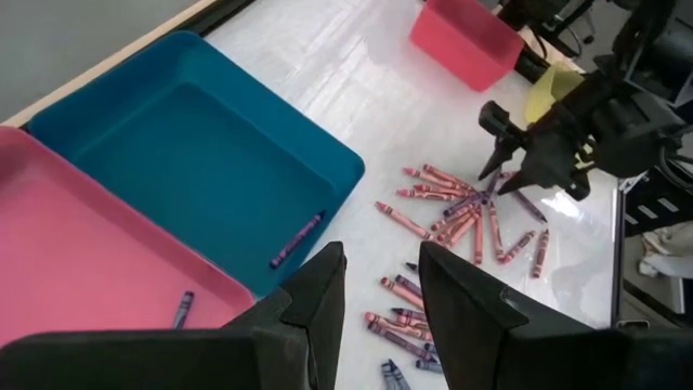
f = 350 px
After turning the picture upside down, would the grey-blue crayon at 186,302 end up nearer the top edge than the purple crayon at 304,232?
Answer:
yes
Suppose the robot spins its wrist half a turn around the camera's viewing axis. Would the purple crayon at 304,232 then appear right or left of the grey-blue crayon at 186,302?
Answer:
left
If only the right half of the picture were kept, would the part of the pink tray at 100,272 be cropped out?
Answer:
yes
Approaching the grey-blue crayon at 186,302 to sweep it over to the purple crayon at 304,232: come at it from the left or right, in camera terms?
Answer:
left
